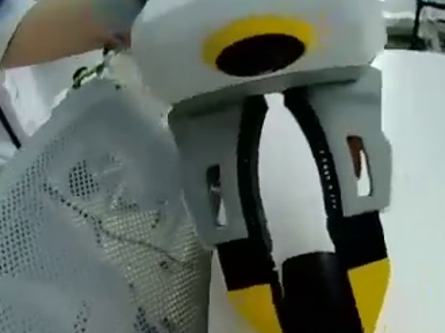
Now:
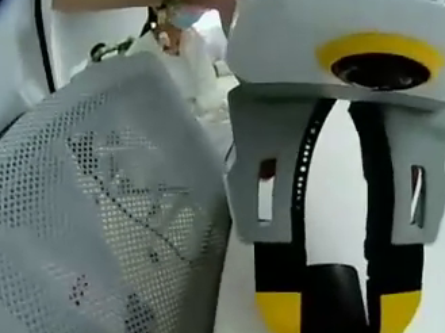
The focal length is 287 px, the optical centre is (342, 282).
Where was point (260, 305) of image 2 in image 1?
[234, 303]
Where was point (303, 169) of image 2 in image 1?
[246, 168]
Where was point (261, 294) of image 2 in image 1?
[232, 293]
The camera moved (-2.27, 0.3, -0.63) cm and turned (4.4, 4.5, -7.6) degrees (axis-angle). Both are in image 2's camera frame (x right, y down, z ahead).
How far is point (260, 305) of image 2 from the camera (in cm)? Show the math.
Same point in image 1: (234, 303)
Lens distortion: too large to triangulate
Depth by eye ≈ 13.0 cm
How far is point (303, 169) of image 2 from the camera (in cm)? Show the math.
Same point in image 1: (246, 168)
Lens distortion: too large to triangulate
Depth by eye ≈ 11.1 cm
